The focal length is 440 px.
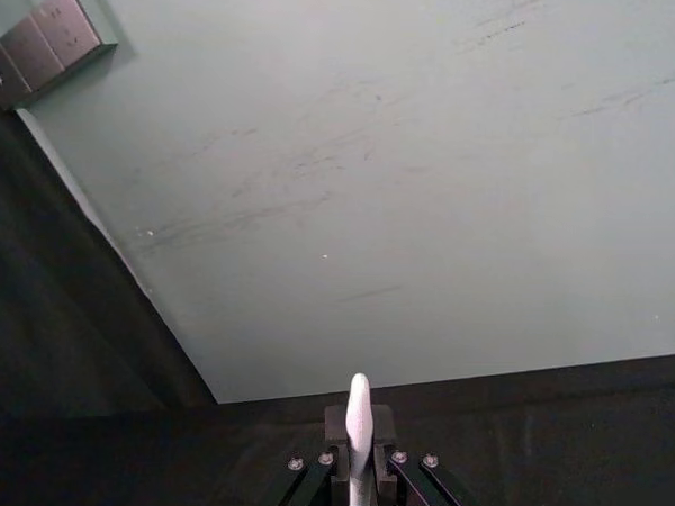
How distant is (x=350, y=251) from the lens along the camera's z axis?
749 millimetres

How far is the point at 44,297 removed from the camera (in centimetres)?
81.4

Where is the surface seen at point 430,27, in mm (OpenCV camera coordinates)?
(118, -289, 566)

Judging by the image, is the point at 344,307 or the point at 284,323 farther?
the point at 284,323

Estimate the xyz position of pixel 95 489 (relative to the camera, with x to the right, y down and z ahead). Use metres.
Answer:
(-0.281, 0.275, 0.502)

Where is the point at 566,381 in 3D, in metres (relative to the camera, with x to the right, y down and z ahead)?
(0.192, 0.108, 0.373)

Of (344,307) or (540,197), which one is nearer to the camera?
(540,197)

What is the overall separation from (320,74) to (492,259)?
37.8 cm

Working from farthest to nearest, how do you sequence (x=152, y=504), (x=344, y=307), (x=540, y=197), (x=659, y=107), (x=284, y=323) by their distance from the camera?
(x=284, y=323), (x=344, y=307), (x=540, y=197), (x=659, y=107), (x=152, y=504)

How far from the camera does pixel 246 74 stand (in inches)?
25.82

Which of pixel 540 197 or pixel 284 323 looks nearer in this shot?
pixel 540 197

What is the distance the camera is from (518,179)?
62.4 centimetres

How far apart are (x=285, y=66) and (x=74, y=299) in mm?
601

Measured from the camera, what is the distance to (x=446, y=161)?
0.639m

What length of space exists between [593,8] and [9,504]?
93.0 centimetres

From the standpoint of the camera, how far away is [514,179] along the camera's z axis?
62.5cm

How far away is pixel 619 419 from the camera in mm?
328

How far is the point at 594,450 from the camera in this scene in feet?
1.039

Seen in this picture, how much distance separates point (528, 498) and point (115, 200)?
0.815 meters

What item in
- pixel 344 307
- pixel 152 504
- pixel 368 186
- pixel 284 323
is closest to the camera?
pixel 152 504

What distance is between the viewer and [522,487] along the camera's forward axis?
0.315 metres

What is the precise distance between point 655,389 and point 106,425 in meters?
0.652

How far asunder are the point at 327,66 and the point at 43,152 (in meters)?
0.567
